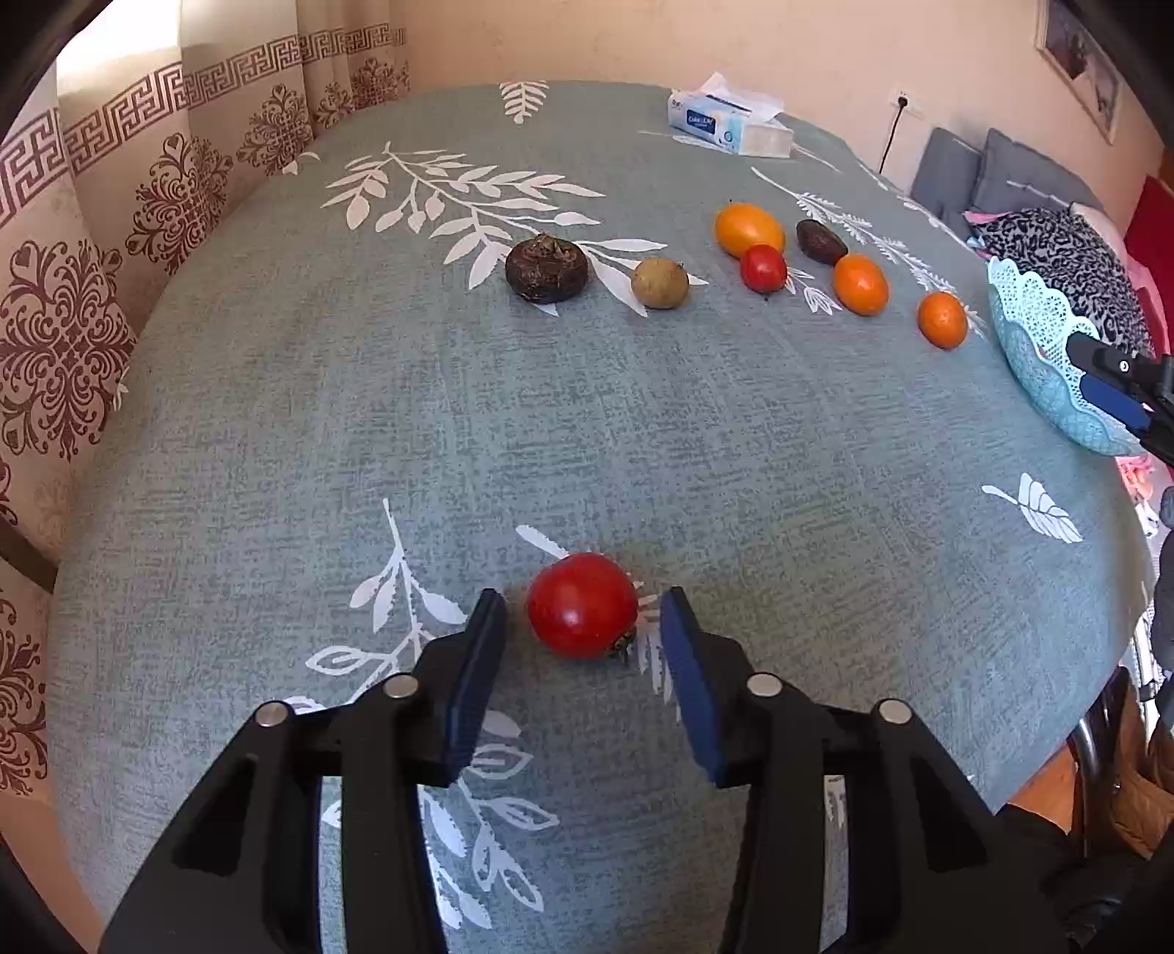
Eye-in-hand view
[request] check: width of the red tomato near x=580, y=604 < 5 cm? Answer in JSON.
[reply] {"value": true}
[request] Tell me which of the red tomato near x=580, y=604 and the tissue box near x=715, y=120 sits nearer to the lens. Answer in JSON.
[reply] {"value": "red tomato"}
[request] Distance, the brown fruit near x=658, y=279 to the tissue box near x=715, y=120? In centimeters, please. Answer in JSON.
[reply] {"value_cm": 35.7}
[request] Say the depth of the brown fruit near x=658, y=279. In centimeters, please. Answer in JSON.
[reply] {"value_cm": 19.4}
